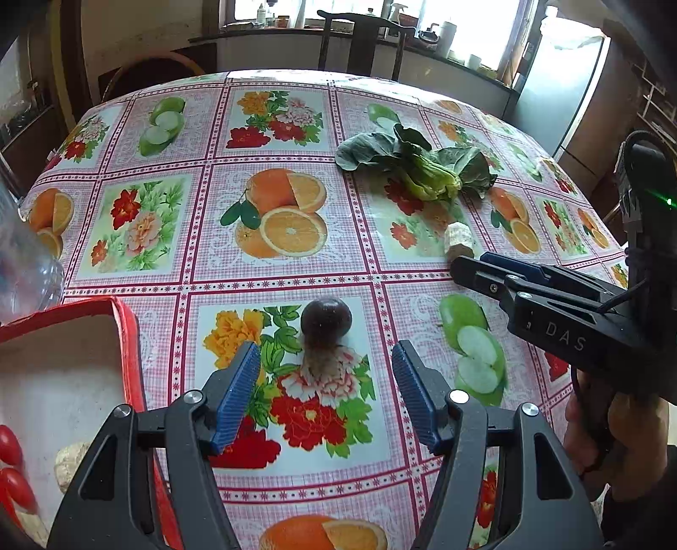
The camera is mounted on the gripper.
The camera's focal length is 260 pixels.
In the photo, is the dark round fruit at (325, 317) right or left of the green fruit at (459, 312)?

Left

Does the dark round fruit at (325, 317) span more than 1.2 cm in width? Answer yes or no.

Yes

